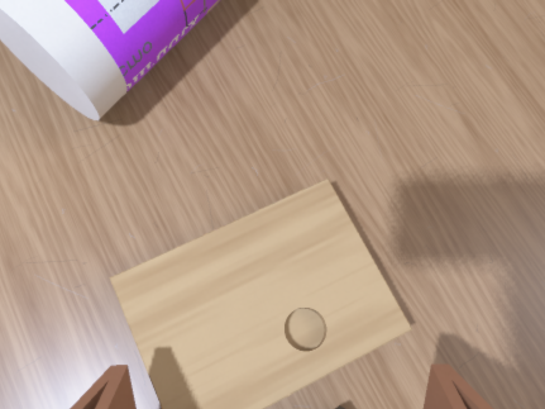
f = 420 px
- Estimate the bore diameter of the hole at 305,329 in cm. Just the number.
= 1.5
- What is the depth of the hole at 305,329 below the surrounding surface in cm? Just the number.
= 0.5
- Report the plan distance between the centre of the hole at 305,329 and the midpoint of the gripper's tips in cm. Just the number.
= 2.0
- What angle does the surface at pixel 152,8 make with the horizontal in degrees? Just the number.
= 64
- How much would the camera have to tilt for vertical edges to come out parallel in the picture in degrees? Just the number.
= 71
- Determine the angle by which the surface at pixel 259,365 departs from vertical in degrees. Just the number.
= 90
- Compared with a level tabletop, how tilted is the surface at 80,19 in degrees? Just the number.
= 40
